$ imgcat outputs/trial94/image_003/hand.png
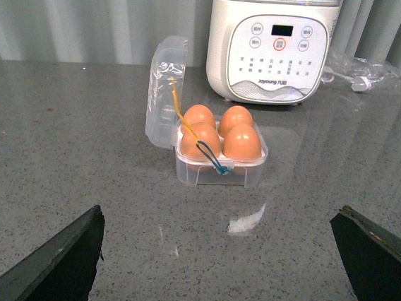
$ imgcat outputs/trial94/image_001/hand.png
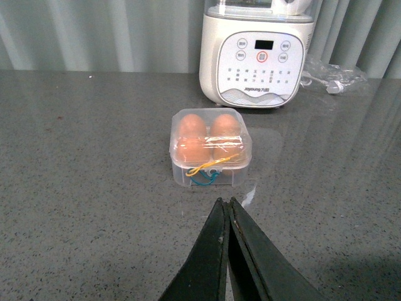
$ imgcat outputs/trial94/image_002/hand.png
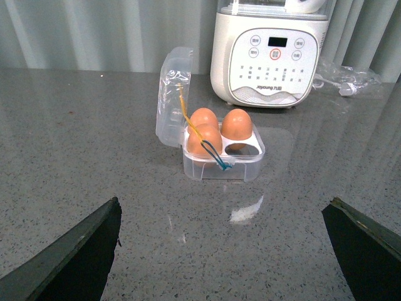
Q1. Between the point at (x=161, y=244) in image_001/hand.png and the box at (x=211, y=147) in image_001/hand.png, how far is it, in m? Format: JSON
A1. {"result_m": 0.122}

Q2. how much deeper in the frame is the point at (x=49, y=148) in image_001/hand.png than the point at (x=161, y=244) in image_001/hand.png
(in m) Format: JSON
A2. {"result_m": 0.129}

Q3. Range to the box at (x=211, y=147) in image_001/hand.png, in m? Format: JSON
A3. {"result_m": 0.298}

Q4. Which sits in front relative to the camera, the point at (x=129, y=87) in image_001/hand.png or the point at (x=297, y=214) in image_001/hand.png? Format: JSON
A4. {"result": "point at (x=297, y=214) in image_001/hand.png"}

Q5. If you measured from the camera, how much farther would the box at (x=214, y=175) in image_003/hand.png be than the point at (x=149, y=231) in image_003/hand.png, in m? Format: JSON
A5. {"result_m": 0.051}

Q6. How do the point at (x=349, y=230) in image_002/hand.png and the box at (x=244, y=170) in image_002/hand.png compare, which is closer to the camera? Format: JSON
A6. {"result": "point at (x=349, y=230) in image_002/hand.png"}

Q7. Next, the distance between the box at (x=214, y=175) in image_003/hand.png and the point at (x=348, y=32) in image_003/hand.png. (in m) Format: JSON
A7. {"result_m": 0.590}

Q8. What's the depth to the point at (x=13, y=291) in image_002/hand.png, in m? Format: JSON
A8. {"result_m": 0.057}

